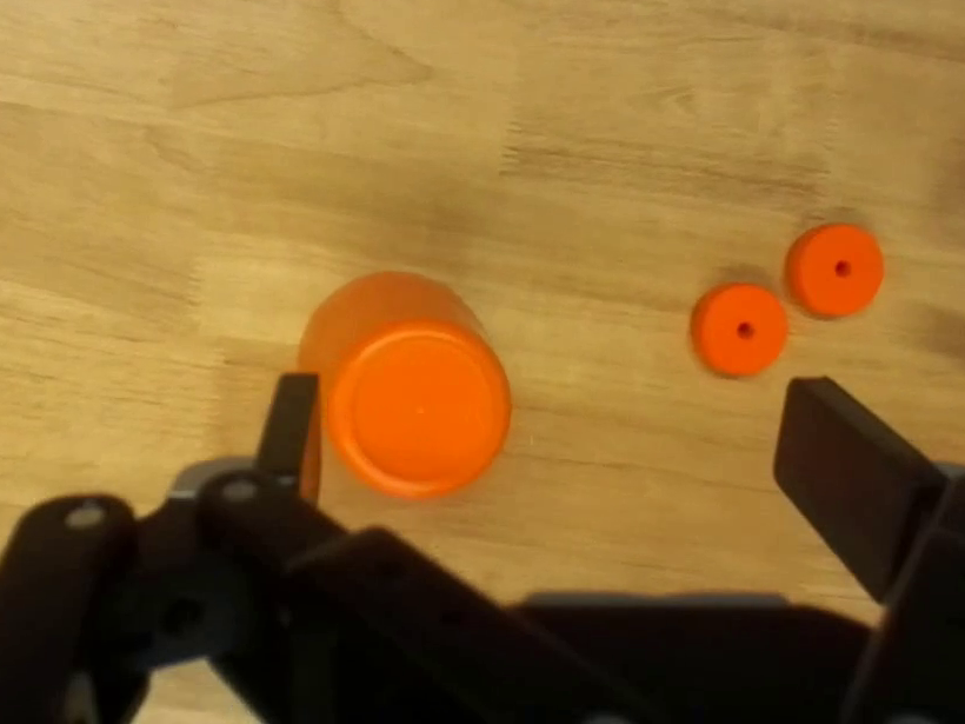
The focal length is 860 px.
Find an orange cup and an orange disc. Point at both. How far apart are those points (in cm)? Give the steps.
Orange cup: pixel (397, 351), depth ≈ 26.0 cm
Orange disc: pixel (737, 316), depth ≈ 34.5 cm
Offset in the image plane ≈ 13.7 cm
Depth offset = 34.5 - 26.0 = 8.5 cm
Distance = √(offset in the image plane² + depth offset²) = √(13.7² + 8.5²) = 16.1 cm
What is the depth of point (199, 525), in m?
0.11
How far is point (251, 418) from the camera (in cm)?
34.2
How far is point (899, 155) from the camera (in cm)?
35.6
